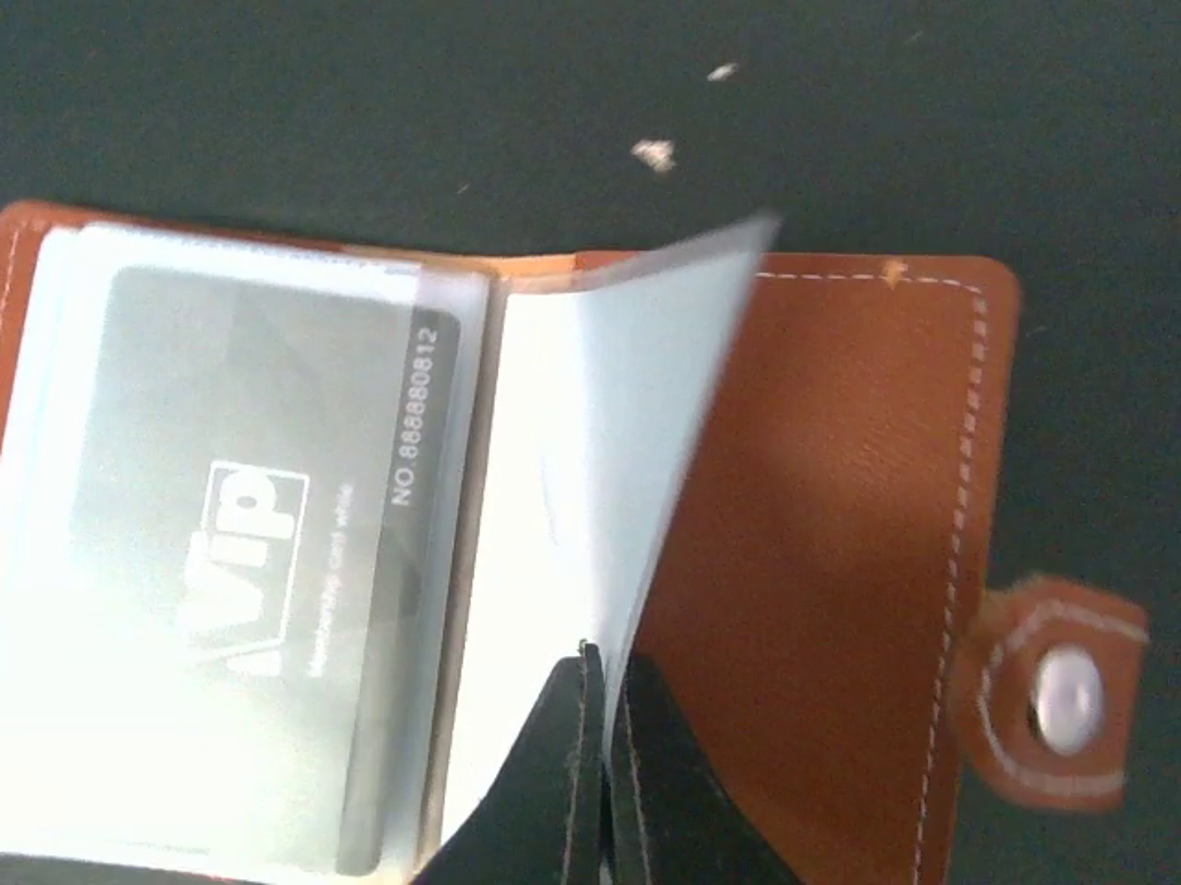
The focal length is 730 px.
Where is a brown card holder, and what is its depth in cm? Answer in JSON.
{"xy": [809, 631], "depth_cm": 10.4}
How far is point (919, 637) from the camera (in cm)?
10.1
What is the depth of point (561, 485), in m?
0.102
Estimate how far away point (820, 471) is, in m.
0.105
